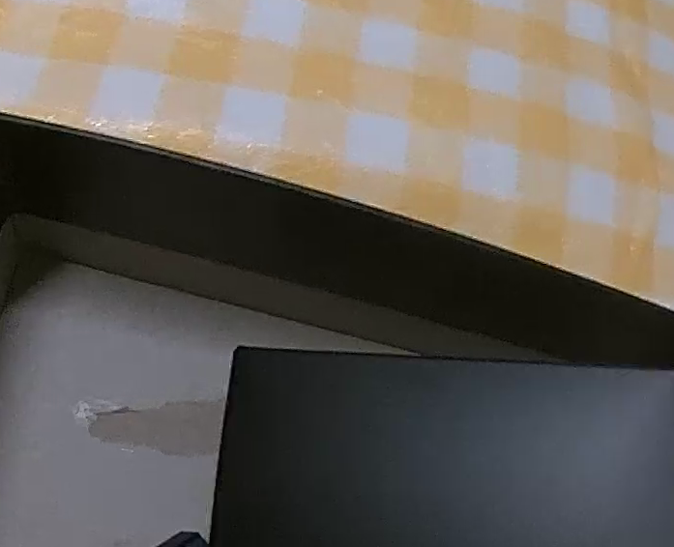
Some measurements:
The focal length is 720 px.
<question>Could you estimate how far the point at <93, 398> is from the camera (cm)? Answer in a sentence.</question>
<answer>Looking through the camera, the point at <93, 398> is about 18.0 centimeters away.</answer>
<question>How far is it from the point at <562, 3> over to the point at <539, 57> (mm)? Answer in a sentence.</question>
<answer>Measured in 3D, the distance from the point at <562, 3> to the point at <539, 57> is 33 millimeters.</answer>
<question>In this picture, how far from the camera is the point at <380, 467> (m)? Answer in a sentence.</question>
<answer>The point at <380, 467> has a depth from the camera of 0.120 meters.</answer>
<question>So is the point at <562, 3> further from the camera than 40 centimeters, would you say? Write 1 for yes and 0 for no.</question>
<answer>0</answer>
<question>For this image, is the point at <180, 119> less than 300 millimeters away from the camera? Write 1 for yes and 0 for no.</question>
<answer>1</answer>
